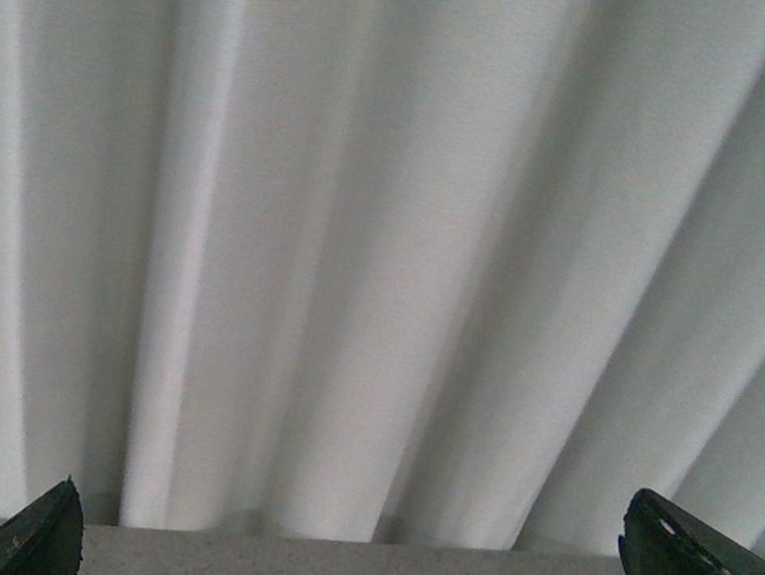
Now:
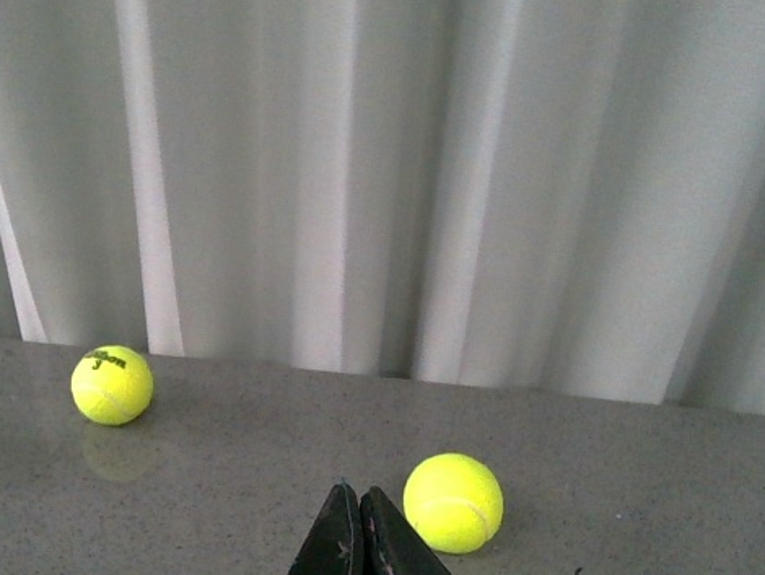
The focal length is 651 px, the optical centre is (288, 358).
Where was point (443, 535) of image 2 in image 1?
out of view
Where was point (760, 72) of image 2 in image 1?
[452, 249]
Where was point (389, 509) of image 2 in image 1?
on the gripper
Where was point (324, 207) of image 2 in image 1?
out of view
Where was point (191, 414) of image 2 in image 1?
out of view
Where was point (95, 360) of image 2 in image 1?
out of view
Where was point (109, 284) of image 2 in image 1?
out of view
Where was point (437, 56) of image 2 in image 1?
[132, 186]
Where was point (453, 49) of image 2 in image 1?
[150, 182]
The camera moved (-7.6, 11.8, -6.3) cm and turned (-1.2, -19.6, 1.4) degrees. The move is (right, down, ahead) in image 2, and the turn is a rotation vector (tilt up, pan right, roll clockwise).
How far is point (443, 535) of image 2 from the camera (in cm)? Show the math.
Same point in image 1: out of view, so can't triangulate
Depth: about 43.9 cm
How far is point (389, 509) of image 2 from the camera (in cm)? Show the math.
Same point in image 1: it moves with the camera, so can't triangulate
Depth: about 9.3 cm
